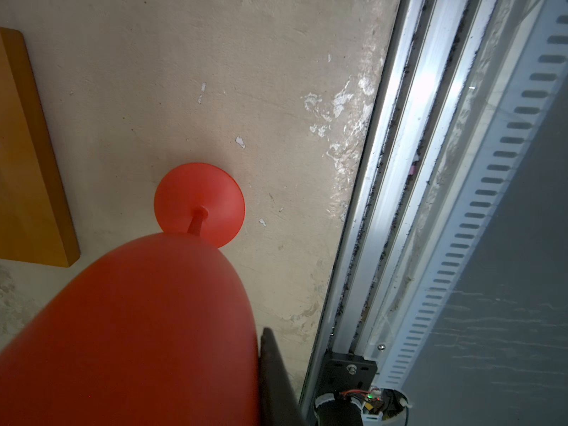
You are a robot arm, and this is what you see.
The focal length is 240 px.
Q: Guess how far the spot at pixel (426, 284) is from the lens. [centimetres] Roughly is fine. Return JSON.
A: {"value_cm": 29}
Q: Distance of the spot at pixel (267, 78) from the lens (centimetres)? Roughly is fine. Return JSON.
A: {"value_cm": 19}
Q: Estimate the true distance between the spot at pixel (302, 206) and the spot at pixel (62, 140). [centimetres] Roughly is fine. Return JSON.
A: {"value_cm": 24}
